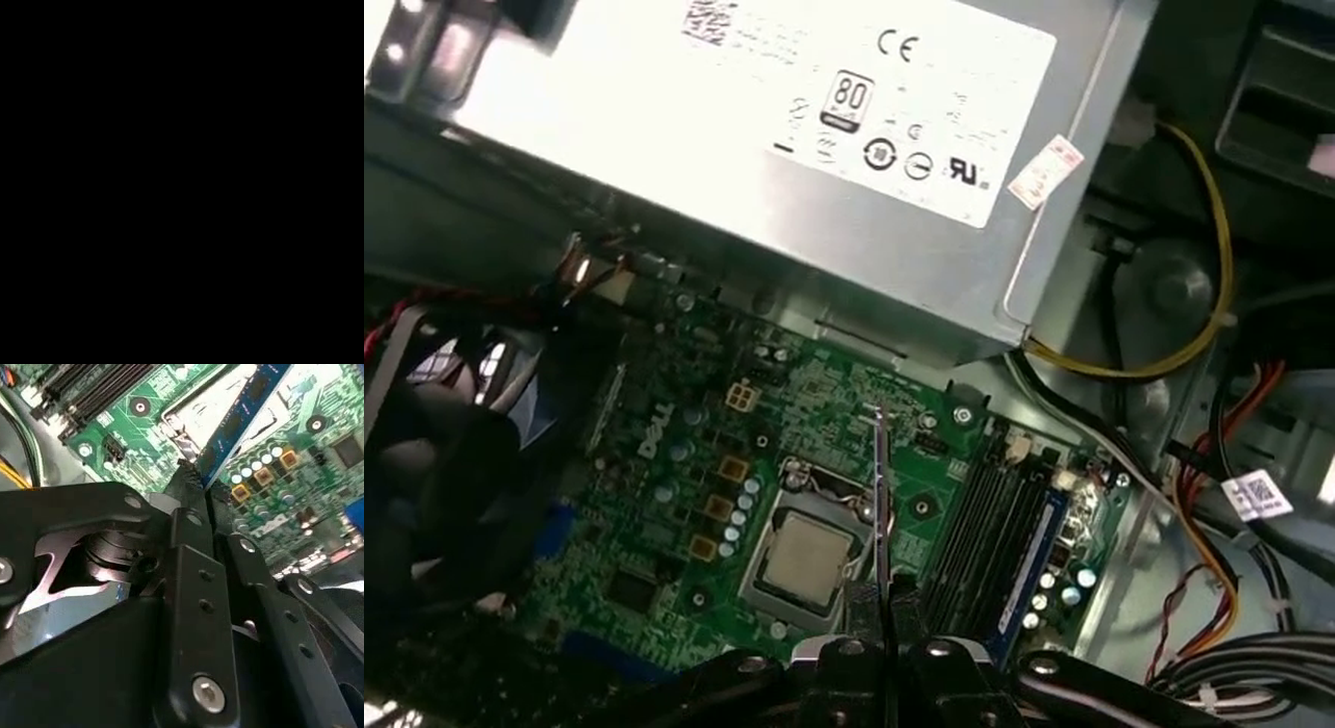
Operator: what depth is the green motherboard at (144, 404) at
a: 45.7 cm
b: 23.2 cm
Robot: b
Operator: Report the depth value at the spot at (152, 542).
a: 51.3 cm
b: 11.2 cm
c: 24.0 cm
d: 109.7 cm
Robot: b
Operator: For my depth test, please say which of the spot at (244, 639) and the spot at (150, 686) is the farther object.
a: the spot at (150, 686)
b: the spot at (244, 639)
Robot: b
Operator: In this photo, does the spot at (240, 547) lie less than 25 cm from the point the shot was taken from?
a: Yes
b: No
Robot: a
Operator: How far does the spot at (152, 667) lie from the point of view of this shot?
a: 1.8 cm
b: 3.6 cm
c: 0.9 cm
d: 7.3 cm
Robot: d
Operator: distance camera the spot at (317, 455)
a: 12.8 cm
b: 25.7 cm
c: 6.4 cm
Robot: b
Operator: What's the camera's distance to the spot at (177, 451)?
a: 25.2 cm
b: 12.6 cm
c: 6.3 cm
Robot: a
